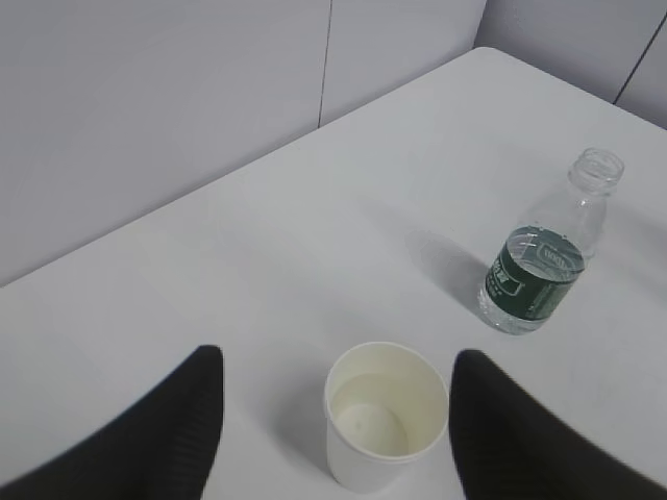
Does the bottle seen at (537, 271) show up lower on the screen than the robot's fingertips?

no

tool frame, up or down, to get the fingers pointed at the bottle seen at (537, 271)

down

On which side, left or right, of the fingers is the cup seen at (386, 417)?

right

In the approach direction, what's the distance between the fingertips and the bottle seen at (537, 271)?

around 26.3 cm

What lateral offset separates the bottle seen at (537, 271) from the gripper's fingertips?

right: 15.4 cm

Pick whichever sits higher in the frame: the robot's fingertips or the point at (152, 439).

the robot's fingertips

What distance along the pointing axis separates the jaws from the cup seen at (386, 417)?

around 19.9 cm

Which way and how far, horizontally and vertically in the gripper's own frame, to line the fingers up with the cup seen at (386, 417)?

right: 3.4 cm, down: 18.7 cm

